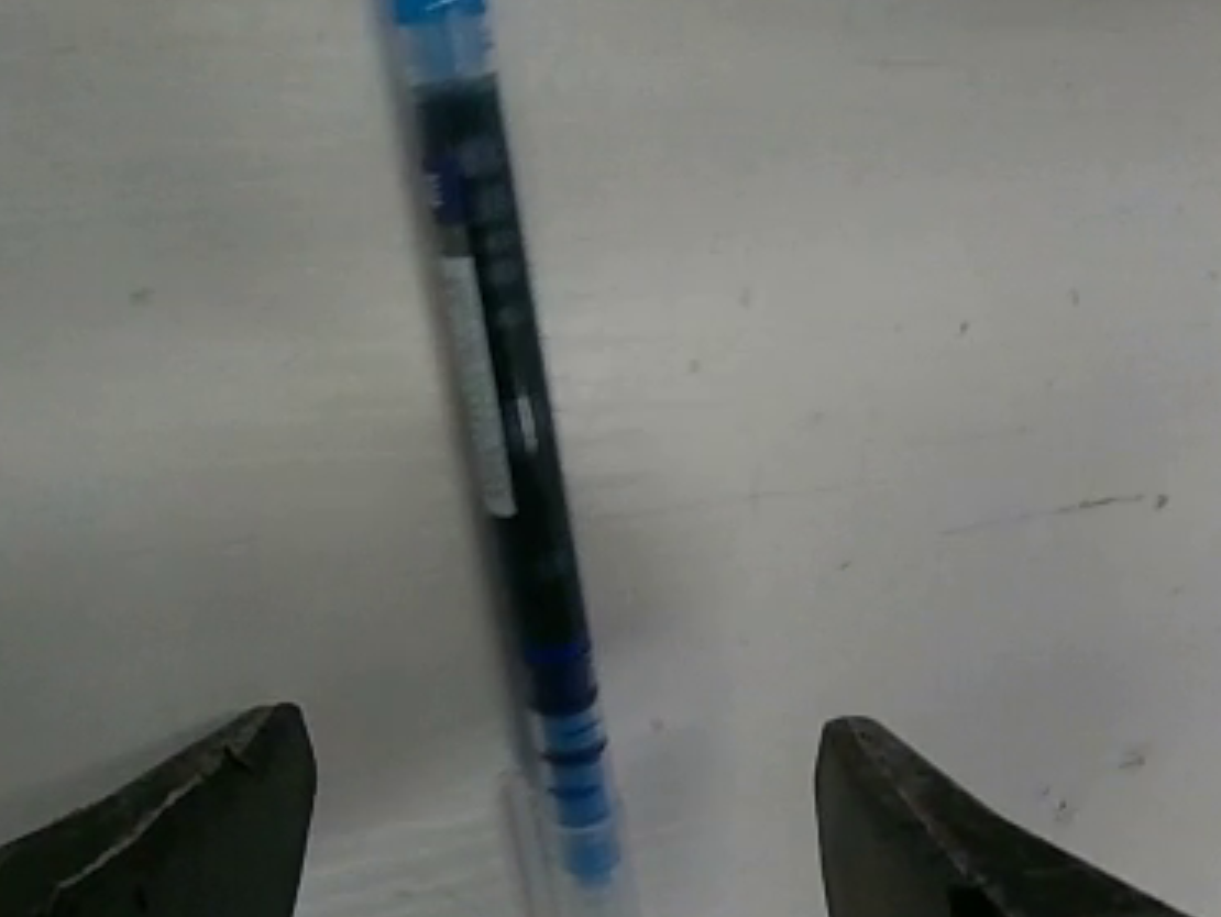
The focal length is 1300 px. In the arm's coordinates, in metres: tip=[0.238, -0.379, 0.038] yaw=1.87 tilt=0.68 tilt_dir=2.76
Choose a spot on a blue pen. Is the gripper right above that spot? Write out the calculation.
Blue pen: at (516, 453)
Where the gripper would land: (505, 689)
Gap right in the image ≈ 0.000 m
Gap up in the image ≈ 0.031 m
Image right, in the arm's axes = (cos(yaw), sin(yaw)) = (cos(1.87), sin(1.87)) = (-0.295, 0.956)
Image up, in the arm's axes = (-sin(yaw), cos(yaw)) = (-0.956, -0.295)
Move = gap right × image right + gap up × image up = 0.000 × (-0.295, 0.956) + 0.031 × (-0.956, -0.295) = (-0.030, -0.009) m
Goal = tip + move = (0.238, -0.379) + (-0.030, -0.009) = (0.208, -0.388) m
Distance to move = √((-0.030)² + (-0.009)²) = 0.031 m
Lined up (within 0.02 m)? 0.031 ≥ 0.02, so no
